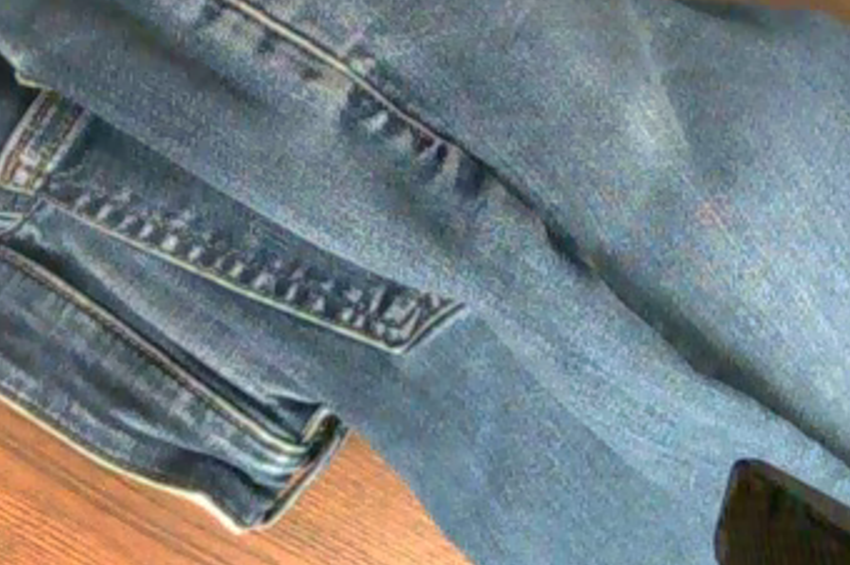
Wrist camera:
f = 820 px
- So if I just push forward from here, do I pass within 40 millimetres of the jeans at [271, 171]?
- Yes
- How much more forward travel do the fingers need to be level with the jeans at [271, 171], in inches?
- Around 4.8 inches
